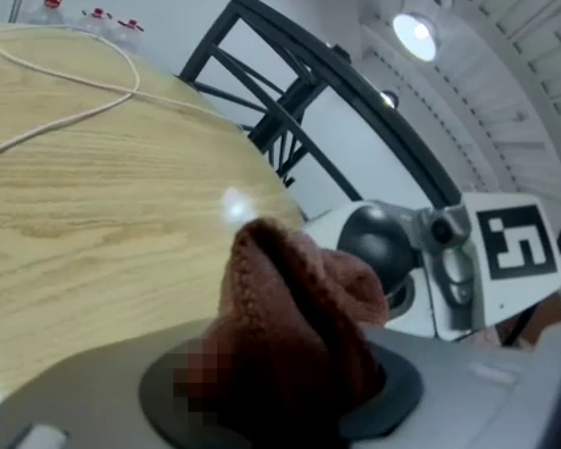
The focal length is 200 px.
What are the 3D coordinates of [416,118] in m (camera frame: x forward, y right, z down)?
(3.160, 2.629, -2.002)

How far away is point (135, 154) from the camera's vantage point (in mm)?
143

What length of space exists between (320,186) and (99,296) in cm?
347.9

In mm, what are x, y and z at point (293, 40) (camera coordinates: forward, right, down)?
(436, 41, -515)

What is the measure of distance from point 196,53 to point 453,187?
36.13 inches

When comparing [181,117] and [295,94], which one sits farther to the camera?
[295,94]

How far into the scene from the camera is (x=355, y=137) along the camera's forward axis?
3.298 metres

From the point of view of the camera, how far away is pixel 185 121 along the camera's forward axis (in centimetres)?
22.7

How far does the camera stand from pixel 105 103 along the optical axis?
14.0cm

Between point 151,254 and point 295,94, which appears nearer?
point 151,254

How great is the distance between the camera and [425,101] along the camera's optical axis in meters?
3.041

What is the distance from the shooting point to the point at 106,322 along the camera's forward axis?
0.076 m

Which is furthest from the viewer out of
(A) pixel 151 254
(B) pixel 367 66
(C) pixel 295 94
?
(B) pixel 367 66

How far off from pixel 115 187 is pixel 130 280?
0.070m

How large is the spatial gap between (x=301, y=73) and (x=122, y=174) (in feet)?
4.089

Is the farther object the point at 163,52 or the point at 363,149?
the point at 363,149

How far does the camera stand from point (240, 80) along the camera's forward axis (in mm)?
554

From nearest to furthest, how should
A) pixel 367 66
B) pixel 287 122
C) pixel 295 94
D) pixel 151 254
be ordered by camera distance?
pixel 151 254, pixel 287 122, pixel 295 94, pixel 367 66

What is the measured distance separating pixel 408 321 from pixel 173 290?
14.9 centimetres

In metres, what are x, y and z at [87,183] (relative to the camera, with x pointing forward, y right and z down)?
(0.101, -0.130, -0.026)

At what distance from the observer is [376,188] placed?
3.458 metres

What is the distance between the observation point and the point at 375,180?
3425 mm

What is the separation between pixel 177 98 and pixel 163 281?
27.2 centimetres
